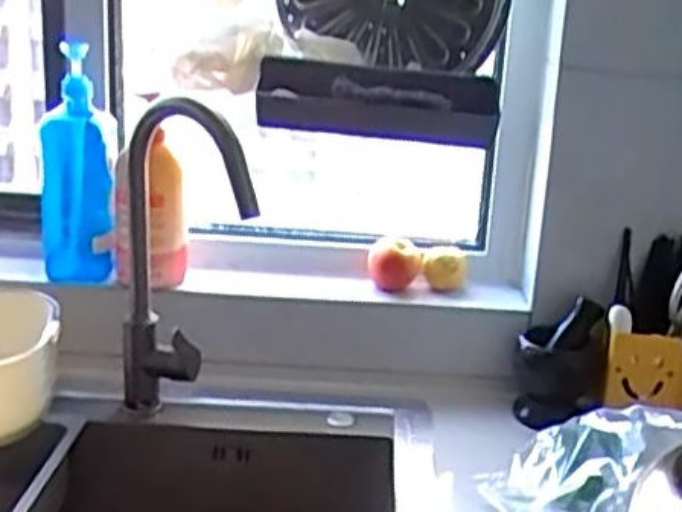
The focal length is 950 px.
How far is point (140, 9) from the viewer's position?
1257 millimetres

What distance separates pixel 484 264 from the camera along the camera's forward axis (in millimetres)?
1347

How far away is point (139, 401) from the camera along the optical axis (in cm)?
114.7

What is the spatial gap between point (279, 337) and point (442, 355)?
21.5 centimetres

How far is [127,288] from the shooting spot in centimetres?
121.6

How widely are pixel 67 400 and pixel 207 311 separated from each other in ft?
0.638

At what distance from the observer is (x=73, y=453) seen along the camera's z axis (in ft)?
3.665

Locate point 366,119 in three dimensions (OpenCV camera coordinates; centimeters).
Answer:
(2.8, -15.3, 106.7)

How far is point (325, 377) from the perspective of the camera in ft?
4.094

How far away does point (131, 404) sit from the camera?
1149 mm

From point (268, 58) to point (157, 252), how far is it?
0.908 ft

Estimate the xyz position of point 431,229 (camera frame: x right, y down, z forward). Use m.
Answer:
(0.130, -0.038, 1.357)

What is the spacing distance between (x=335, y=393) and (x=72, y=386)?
0.326 m

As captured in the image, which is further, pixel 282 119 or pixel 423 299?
pixel 423 299

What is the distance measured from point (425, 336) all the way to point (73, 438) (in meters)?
0.455

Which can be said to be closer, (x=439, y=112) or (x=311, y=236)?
(x=439, y=112)

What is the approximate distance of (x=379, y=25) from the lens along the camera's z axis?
1.232m

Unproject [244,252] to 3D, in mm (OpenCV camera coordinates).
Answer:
(-135, -5, 1335)

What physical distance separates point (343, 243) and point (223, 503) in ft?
1.246

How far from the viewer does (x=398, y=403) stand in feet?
4.068

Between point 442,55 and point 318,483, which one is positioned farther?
point 442,55
